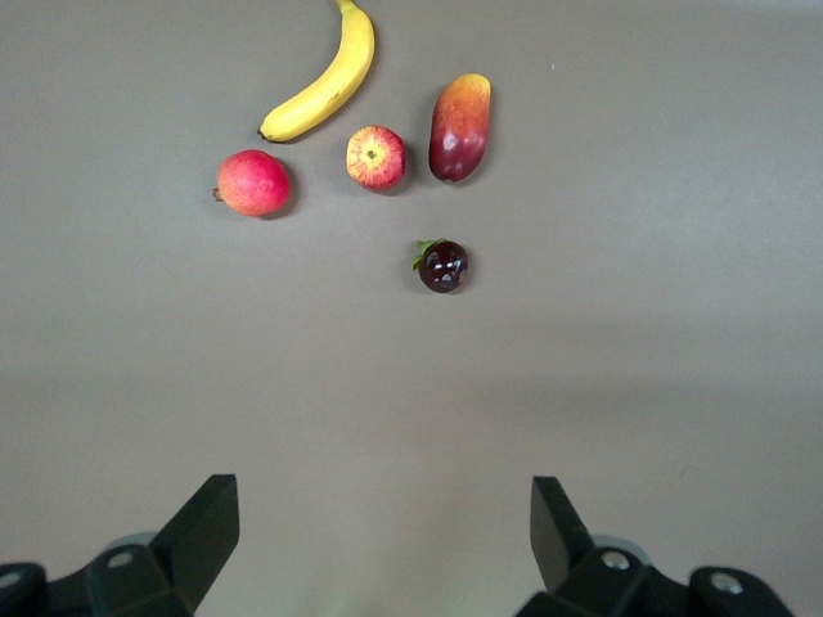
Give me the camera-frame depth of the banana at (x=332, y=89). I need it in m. 0.561 metres
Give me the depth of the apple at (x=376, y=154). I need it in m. 0.543 metres
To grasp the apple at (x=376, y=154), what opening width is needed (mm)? 63 millimetres
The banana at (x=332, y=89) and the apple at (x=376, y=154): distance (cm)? 9.7 centimetres
